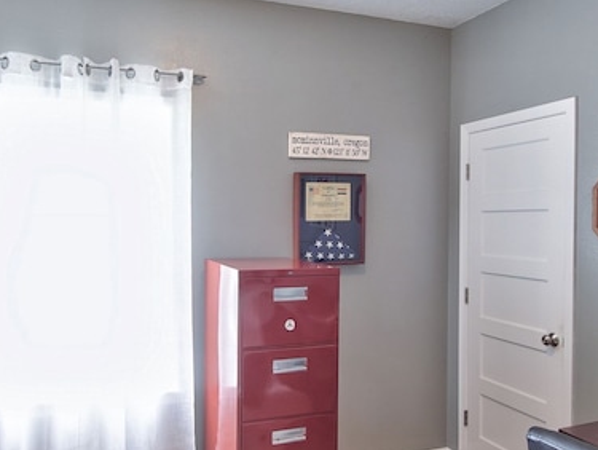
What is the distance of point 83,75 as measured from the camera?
251 centimetres

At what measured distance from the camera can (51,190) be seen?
2.47m

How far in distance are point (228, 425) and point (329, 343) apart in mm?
560

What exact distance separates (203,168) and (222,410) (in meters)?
1.21

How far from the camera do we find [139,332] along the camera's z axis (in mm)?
2592

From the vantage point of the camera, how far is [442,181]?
11.1ft

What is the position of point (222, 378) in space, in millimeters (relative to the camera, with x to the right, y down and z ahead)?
(-352, 705, 2453)

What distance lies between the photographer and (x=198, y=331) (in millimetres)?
2781

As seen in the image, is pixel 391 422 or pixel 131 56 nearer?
pixel 131 56

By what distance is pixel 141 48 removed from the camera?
2.69 metres

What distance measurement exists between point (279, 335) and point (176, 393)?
76cm

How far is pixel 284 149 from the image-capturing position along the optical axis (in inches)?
117

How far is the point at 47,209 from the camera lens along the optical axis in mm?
2459

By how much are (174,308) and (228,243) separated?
0.45 metres

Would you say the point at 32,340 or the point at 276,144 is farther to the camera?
the point at 276,144

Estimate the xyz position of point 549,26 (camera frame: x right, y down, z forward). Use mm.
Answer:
(1243, -987, 2720)

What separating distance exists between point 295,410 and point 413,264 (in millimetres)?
1351

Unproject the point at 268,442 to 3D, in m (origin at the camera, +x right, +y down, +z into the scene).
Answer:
(-0.13, 0.91, 2.25)

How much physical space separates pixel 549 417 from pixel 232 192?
6.44ft

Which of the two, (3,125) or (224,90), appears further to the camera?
(224,90)

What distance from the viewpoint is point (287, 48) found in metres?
2.98
